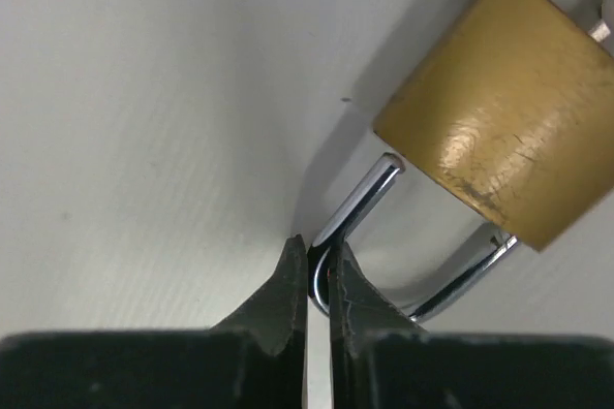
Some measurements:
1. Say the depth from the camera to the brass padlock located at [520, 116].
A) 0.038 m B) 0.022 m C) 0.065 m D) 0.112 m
D
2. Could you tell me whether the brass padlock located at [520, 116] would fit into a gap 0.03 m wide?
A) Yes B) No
B
